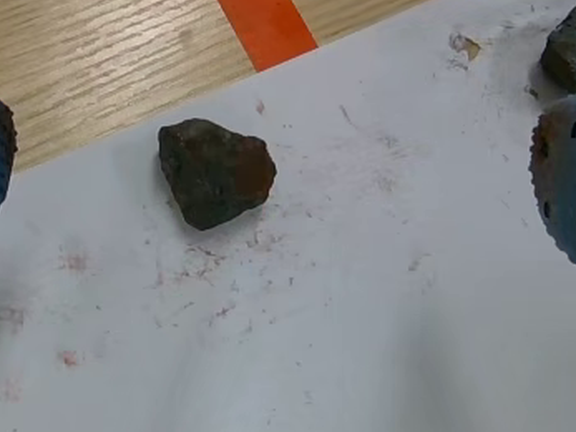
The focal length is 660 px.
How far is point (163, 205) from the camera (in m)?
0.159
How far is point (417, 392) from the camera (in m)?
0.155
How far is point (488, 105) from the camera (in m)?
0.185
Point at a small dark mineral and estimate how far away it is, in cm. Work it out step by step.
Position in the image: (218, 170)
Edge pixels: (169, 186), (264, 143)
Size in pixels = sqrt((264 - 169)^2 + (186 - 143)^2) = 104 px
True size: about 2.5 cm
Depth = focal length * true size / size in pixels = 660 * 2.5 / 104 = 15.9 cm
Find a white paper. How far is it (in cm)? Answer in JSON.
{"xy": [384, 339], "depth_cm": 15.7}
